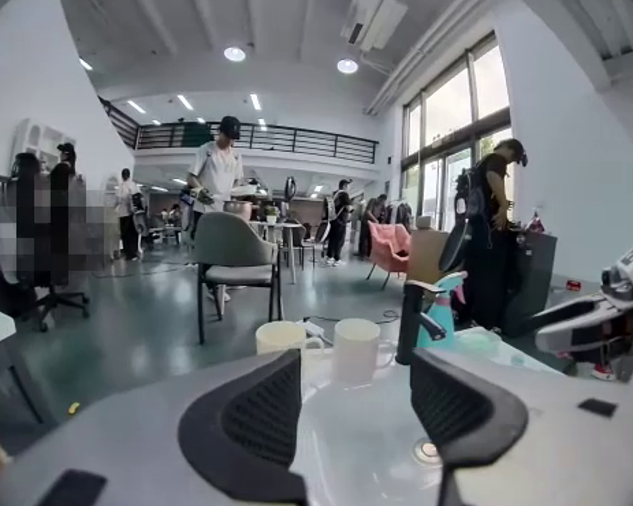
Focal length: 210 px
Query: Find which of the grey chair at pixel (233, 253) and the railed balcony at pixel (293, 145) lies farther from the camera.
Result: It would be the railed balcony.
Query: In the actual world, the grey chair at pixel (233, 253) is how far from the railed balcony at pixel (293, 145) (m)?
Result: My estimate is 5.65 metres.
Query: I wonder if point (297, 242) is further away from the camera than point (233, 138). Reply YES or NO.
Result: YES
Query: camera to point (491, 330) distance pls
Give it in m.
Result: 1.21 metres.
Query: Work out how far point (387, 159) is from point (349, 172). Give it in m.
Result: Approximately 1.22 metres.
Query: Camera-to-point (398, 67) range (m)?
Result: Looks like 3.61 metres.
